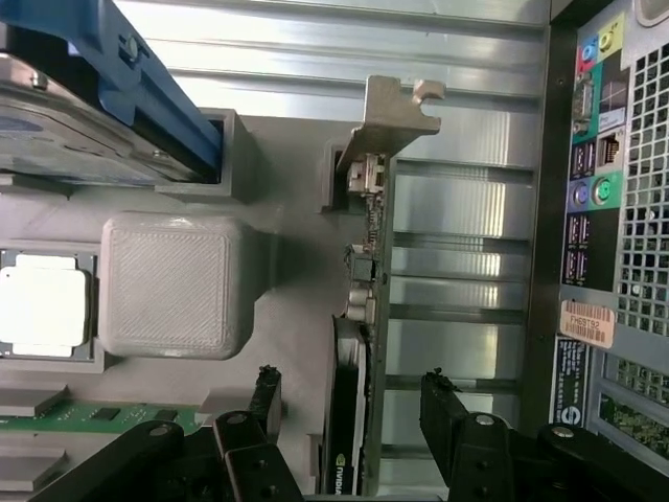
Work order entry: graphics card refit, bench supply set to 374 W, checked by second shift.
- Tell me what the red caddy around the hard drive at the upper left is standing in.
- The caddy is blue; it's in a grey holder.
- Checking: how far is the gpu seen at (375, 242) from my camera right now?
- about 153 millimeters
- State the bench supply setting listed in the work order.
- The bench supply is set to 374 W.
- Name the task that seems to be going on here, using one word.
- Assembly
- camera to the point at (263, 206) distance pls
- about 217 millimeters
- Compare the point at (25, 75) with the point at (362, 22): which one is closer to the camera?
- the point at (25, 75)
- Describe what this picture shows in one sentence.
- A black two-fingered gripper is positioned around an upright graphics card in a grey holder, with a hard drive in a blue caddy, a processor and a green circuit board to the left and an open metal computer case to the right.
- When you look at this photo, can you tell me which of the two, the point at (60, 174) or the point at (438, 142), is positioned farther away from the camera that took it?
- the point at (438, 142)
